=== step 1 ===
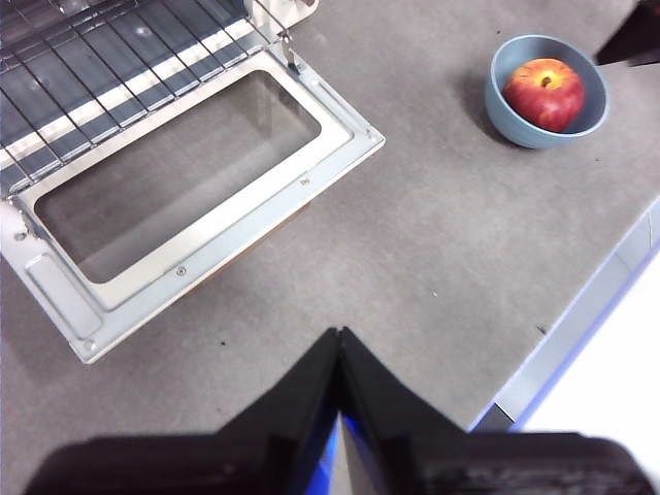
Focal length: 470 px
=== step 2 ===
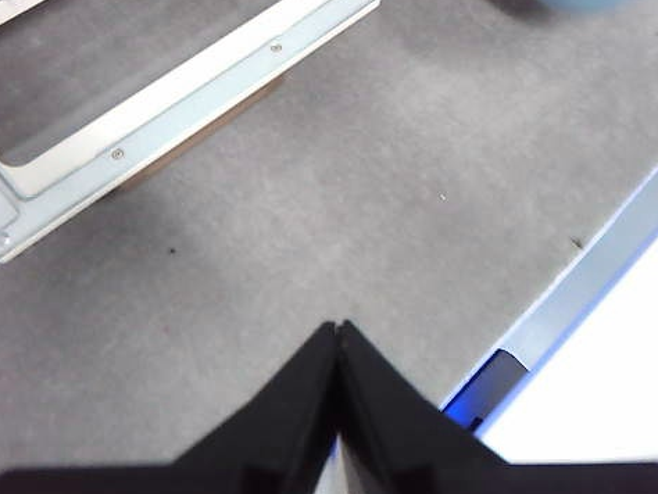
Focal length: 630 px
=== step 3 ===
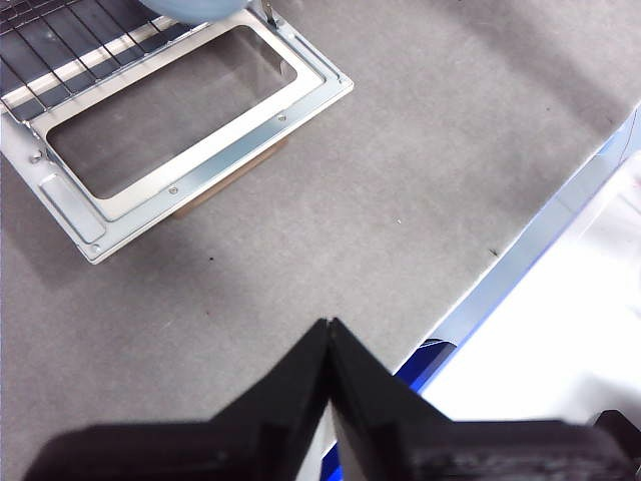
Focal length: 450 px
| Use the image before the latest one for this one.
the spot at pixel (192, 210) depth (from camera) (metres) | 0.406 |
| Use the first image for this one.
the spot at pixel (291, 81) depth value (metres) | 0.422 |
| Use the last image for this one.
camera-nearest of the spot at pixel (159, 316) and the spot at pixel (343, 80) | spot at pixel (159, 316) |
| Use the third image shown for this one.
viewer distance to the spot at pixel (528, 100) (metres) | 0.535 |
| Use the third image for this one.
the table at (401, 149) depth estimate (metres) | 0.485 |
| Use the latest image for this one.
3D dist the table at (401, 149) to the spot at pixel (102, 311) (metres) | 0.325 |
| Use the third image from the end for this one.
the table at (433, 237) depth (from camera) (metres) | 0.433 |
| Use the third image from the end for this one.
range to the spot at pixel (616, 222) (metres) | 0.470 |
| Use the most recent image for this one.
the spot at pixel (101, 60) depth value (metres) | 0.423 |
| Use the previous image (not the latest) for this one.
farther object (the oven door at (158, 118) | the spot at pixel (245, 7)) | spot at pixel (245, 7) |
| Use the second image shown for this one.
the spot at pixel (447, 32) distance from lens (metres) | 0.476 |
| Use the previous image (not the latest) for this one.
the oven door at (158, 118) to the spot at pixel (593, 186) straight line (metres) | 0.304 |
